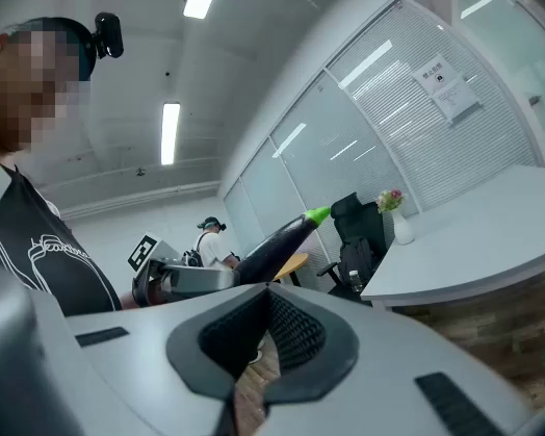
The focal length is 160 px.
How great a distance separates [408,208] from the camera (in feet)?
3.56

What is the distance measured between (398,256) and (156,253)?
0.92 m

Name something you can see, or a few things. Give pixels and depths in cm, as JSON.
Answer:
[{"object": "eggplant", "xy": [280, 240], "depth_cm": 16.7}]

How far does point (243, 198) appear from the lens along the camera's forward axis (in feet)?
10.04

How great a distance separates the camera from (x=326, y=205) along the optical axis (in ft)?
5.69

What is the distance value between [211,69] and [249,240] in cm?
326.1

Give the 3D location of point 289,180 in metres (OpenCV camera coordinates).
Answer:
(0.229, -0.500, 2.045)

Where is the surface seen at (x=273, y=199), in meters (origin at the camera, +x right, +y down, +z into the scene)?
(0.008, -0.289, 2.401)

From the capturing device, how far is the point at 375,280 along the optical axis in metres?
0.58

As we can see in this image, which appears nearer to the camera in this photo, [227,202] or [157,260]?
[157,260]

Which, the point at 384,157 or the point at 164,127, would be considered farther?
the point at 164,127

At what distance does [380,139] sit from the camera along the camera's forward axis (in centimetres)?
111.2

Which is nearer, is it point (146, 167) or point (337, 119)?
point (337, 119)

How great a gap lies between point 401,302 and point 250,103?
294.2 centimetres

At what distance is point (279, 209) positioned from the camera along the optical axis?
7.692 feet

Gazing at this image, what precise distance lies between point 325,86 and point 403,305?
6.275ft

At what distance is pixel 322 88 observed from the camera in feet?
4.37

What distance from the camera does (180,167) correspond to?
3.42 meters
